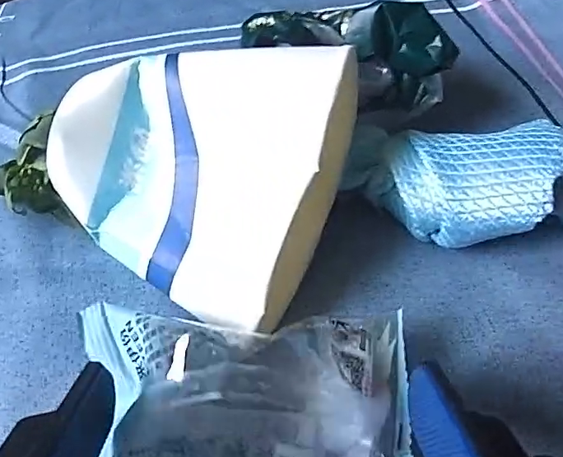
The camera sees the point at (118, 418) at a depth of 11.1 centimetres.
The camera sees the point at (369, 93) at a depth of 17.8 centimetres.
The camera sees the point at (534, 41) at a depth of 25.1 centimetres.
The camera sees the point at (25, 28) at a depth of 27.2 centimetres.
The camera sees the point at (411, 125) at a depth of 20.6 centimetres.
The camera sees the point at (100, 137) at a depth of 14.7 centimetres.
